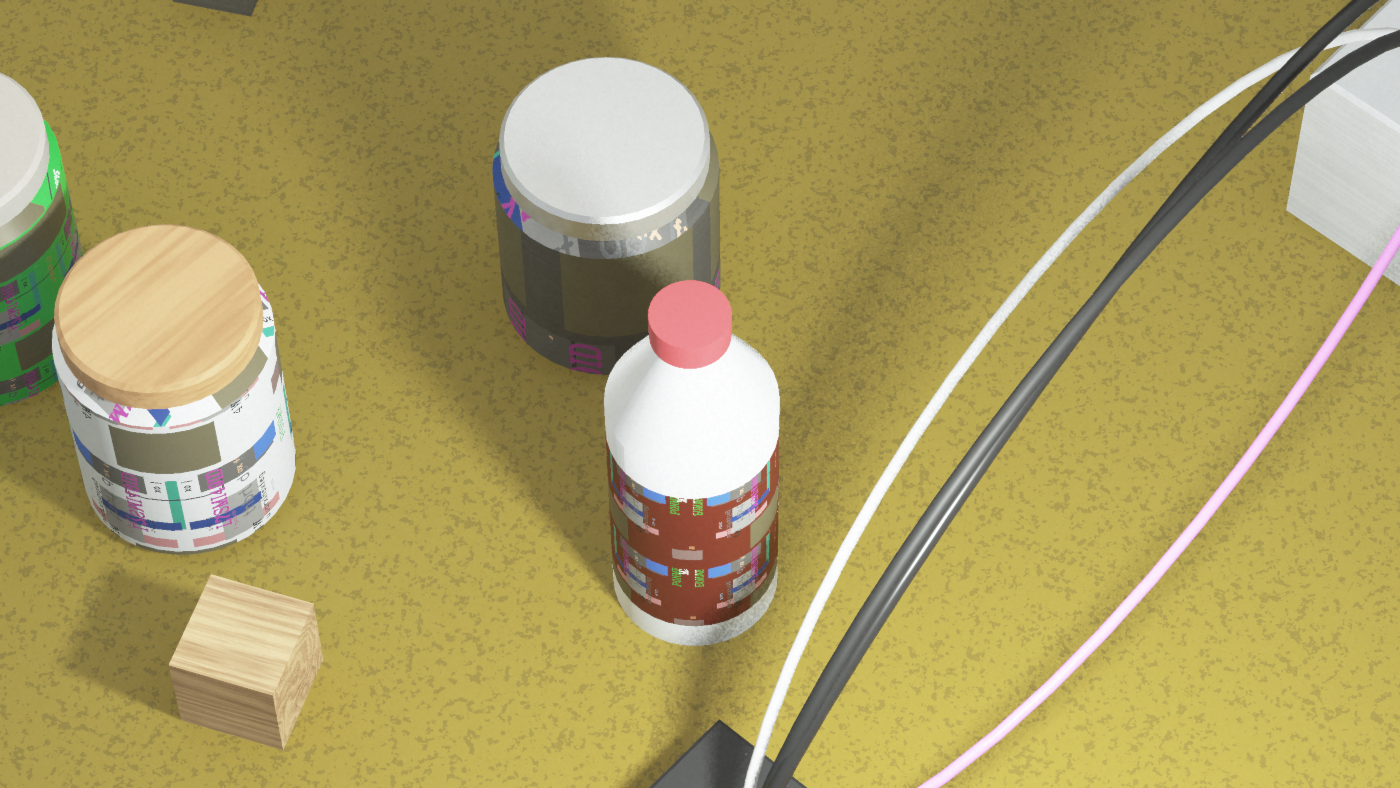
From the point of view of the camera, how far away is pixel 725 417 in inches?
59.14

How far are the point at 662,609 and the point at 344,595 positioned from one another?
130 mm

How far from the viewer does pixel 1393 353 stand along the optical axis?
5.532 ft

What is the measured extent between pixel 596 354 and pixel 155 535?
19.2 centimetres

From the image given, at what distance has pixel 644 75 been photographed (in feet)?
5.37

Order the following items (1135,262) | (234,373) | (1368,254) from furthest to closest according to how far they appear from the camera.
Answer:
(1368,254) > (234,373) > (1135,262)

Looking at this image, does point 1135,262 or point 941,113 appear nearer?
point 1135,262

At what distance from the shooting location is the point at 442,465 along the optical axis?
1.66 meters

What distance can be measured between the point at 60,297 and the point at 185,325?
5.0cm

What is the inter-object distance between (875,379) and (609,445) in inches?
7.19

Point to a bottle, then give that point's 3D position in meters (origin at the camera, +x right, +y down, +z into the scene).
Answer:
[693, 472], at (-0.002, 0.029, 1.509)

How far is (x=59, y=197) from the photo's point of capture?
63.50 inches

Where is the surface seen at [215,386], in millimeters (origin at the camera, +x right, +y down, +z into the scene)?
(-182, -3, 1552)

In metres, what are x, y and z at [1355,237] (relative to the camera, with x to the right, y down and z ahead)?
(0.270, -0.065, 1.702)

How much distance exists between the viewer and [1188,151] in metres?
1.75

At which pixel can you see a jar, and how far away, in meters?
(602,206), 1.600 meters

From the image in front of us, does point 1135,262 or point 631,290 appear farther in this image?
point 631,290

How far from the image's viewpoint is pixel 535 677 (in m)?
1.60

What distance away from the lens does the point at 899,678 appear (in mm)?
1603
